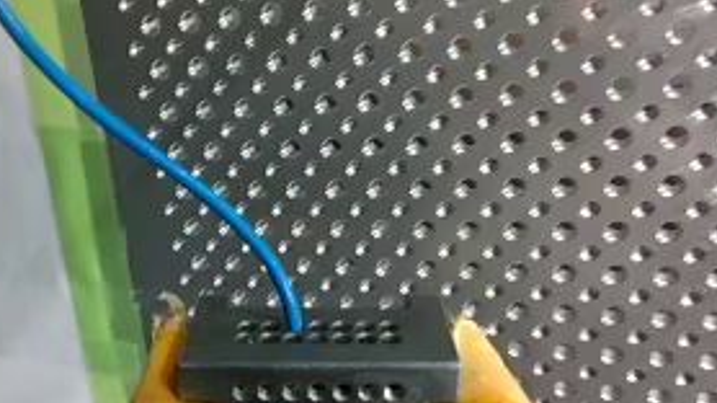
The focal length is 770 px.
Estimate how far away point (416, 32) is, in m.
0.32
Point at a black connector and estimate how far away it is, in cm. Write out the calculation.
Position in the image: (323, 375)
Edge pixels: (181, 360), (457, 360)
Apparent span = 457 - 181 = 276 px
Actual span ~ 4.0 cm
Depth = focal length * actual span / apparent span = 770 * 4.0 / 276 = 11.2 cm
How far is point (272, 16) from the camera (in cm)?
33.9
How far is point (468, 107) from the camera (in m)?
0.32
